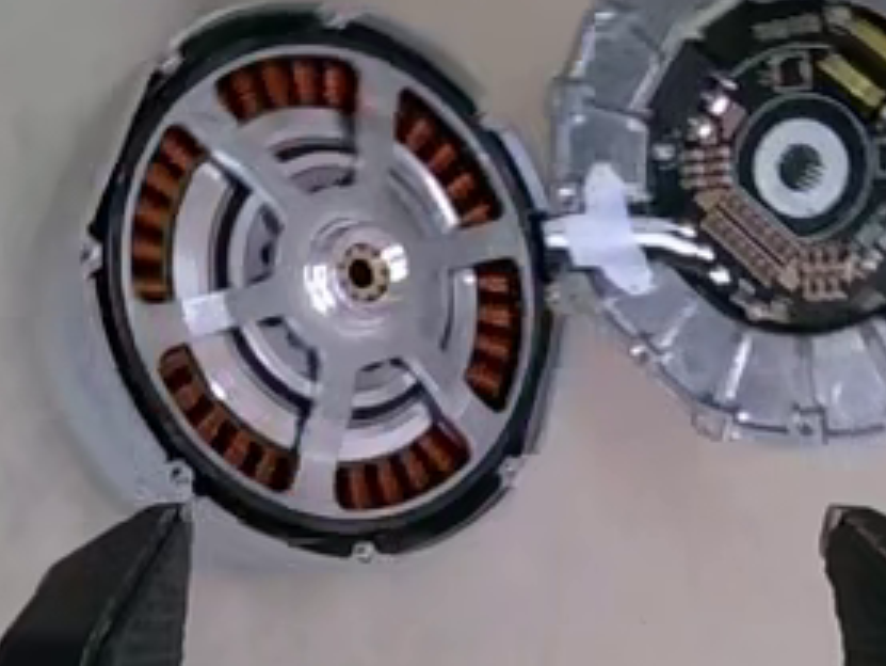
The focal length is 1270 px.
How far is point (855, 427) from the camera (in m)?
0.191
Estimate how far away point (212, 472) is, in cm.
19.5
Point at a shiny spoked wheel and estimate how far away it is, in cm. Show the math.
Pixel: (331, 328)
Endpoints: (281, 538), (367, 20)
Size in pixels = √((367 − 281)² + (538 − 20)²) = 525 px
Physical size ≈ 8.4 cm
Depth = focal length × physical size ÷ size in pixels = 1270 × 8.4 ÷ 525 = 20.3 cm
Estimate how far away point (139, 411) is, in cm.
19.4
